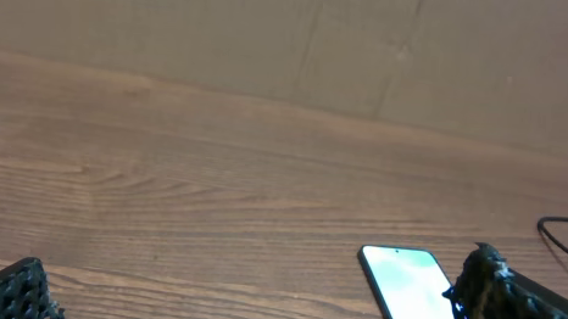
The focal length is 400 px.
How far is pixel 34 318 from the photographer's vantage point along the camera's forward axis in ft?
0.269

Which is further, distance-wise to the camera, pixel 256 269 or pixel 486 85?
pixel 486 85

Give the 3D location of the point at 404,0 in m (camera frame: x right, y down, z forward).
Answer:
(0.174, -0.232, 0.584)

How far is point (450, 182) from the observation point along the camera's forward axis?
1.828ft

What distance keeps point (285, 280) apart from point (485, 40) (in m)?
0.520

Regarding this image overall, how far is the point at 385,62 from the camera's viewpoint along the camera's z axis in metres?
0.631

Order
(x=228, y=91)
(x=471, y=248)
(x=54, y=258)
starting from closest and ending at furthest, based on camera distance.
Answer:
(x=54, y=258)
(x=471, y=248)
(x=228, y=91)

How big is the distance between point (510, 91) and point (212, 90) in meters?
0.491

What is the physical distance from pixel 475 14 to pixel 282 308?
0.534 meters

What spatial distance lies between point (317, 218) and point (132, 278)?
19.2 cm

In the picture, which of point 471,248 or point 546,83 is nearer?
point 471,248

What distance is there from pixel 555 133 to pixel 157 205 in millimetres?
715

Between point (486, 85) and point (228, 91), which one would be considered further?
point (486, 85)

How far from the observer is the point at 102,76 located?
21.54 inches

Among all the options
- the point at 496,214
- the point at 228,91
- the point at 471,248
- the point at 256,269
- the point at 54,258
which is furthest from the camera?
the point at 228,91

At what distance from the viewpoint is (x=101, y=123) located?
44.3 centimetres

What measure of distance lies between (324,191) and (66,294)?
27.8 cm

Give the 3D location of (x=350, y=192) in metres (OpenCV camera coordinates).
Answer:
(0.075, 0.038, 0.465)

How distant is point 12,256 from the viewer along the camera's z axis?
0.883 ft

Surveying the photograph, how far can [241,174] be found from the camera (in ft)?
1.429

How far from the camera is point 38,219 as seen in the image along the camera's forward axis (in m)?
0.303

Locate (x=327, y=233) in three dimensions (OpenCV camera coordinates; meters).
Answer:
(0.041, 0.071, 0.394)

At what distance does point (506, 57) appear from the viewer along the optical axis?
654mm
